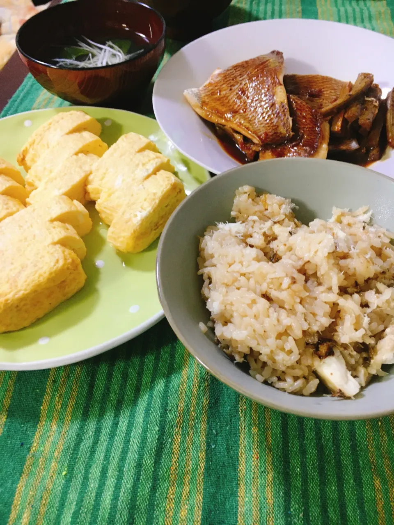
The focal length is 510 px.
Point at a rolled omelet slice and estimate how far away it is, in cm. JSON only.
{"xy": [126, 164], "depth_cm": 35.4}
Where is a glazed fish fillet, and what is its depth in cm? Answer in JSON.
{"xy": [247, 99], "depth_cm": 39.0}
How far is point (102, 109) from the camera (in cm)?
41.0
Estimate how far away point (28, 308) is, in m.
0.310
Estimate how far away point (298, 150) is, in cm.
36.7
